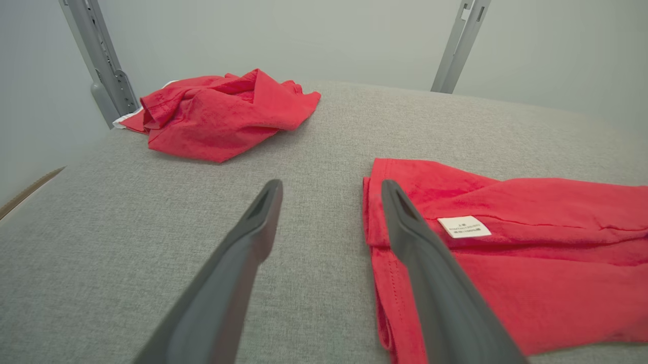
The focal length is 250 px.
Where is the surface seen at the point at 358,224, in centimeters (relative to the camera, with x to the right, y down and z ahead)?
(2.9, 4.3, 20.7)

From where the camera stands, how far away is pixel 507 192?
0.713 feet

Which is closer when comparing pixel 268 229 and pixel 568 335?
pixel 268 229

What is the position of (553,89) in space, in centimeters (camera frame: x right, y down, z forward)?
(72.5, -26.5, 75.0)

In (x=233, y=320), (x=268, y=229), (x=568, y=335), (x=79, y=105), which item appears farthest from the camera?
(x=79, y=105)

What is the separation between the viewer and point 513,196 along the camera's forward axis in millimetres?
215

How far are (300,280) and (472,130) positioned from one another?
305mm

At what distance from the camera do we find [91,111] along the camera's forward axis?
631mm

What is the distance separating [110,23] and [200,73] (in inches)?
10.57

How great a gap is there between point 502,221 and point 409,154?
0.374 feet

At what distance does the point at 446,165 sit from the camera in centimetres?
27.1

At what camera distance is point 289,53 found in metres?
0.713

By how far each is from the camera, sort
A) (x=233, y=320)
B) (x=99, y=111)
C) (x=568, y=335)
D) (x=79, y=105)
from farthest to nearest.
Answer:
(x=99, y=111) → (x=79, y=105) → (x=568, y=335) → (x=233, y=320)

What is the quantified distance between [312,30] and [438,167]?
1.965 ft

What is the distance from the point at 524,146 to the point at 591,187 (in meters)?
0.099

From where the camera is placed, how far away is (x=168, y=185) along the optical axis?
0.732 ft

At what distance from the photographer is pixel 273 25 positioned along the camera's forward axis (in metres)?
0.669

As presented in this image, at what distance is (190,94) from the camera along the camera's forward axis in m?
0.237

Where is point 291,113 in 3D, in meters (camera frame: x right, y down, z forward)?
(-0.035, -0.065, 0.267)

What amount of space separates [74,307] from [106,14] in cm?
85.5

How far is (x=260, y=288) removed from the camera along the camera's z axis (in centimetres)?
16.8

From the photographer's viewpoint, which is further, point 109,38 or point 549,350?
point 109,38
